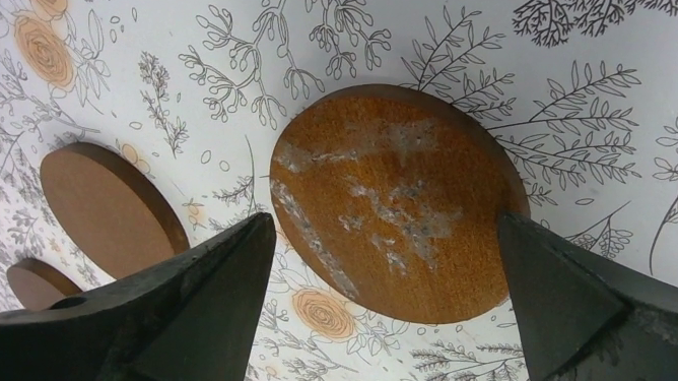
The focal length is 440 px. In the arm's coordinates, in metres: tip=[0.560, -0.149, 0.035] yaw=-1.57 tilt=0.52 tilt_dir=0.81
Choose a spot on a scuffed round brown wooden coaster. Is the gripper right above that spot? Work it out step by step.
Scuffed round brown wooden coaster: at (397, 181)
Going straight down, the gripper lands at: (407, 195)
Offset right in the picture ~ -0.005 m
Offset up in the picture ~ 0.005 m
Picture right, in the arm's axes = (cos(yaw), sin(yaw)) = (cos(-1.57), sin(-1.57)) = (0.001, -1.000)
Picture up, in the arm's axes = (-sin(yaw), cos(yaw)) = (1.000, 0.001)
Move = offset right * picture right + offset up * picture up = -0.005 * (0.001, -1.000) + 0.005 * (1.000, 0.001) = (0.005, 0.005) m
New position = tip + move = (0.560, -0.149) + (0.005, 0.005) = (0.565, -0.144) m
Length of the move = sqrt(0.005**2 + 0.005**2) = 0.007 m
Lined up (within 0.02 m)? 0.007 < 0.02, so yes
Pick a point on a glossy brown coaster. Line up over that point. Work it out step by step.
Glossy brown coaster: at (41, 286)
Going straight down, the gripper lands at: (407, 195)
Offset right in the picture ~ -0.337 m
Offset up in the picture ~ -0.178 m
Picture right, in the arm's axes = (cos(yaw), sin(yaw)) = (cos(-1.57), sin(-1.57)) = (0.001, -1.000)
Picture up, in the arm's axes = (-sin(yaw), cos(yaw)) = (1.000, 0.001)
Move = offset right * picture right + offset up * picture up = -0.337 * (0.001, -1.000) + (-0.178) * (1.000, 0.001) = (-0.178, 0.337) m
New position = tip + move = (0.560, -0.149) + (-0.178, 0.337) = (0.382, 0.188) m
Length of the move = sqrt((-0.178)**2 + 0.337**2) = 0.381 m
Lined up before moving (within 0.02 m)? 0.381 >= 0.02, so no
